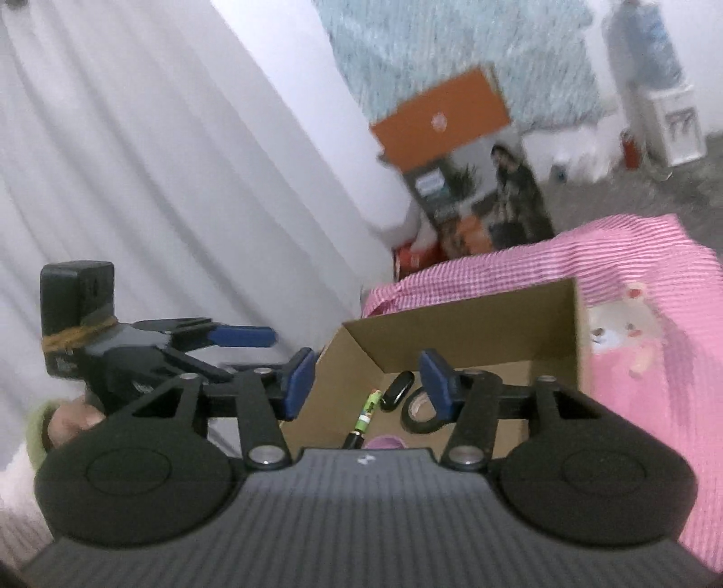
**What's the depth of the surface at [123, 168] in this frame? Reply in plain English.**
The surface at [123, 168] has a depth from the camera of 1.00 metres.

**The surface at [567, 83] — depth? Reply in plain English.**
Along the camera's viewing axis, the surface at [567, 83] is 1.24 metres out.

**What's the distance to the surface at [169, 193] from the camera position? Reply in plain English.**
The distance between the lens and the surface at [169, 193] is 1.14 metres.

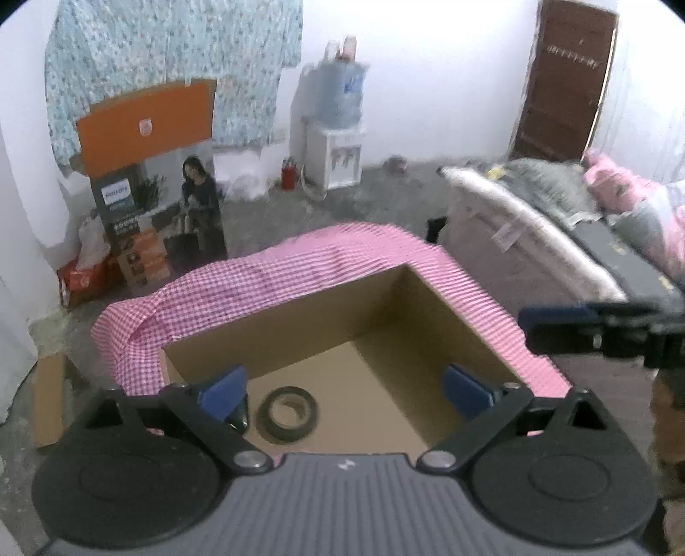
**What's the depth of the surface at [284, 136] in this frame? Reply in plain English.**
The surface at [284, 136] has a depth from the camera of 1.69 metres.

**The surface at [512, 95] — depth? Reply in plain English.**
Along the camera's viewing axis, the surface at [512, 95] is 2.15 metres out.

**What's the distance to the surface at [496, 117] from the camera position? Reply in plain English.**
The distance between the lens and the surface at [496, 117] is 2.26 metres.

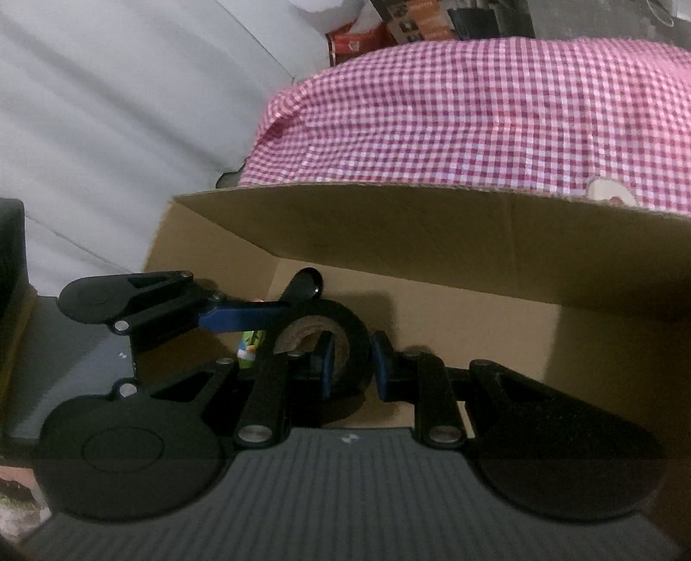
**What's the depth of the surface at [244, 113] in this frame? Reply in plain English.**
The surface at [244, 113] has a depth from the camera of 1.14 metres.

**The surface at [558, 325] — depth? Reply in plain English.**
Along the camera's viewing axis, the surface at [558, 325] is 0.16 metres out.

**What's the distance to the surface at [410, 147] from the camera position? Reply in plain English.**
The distance between the lens and the surface at [410, 147] is 0.25 metres.

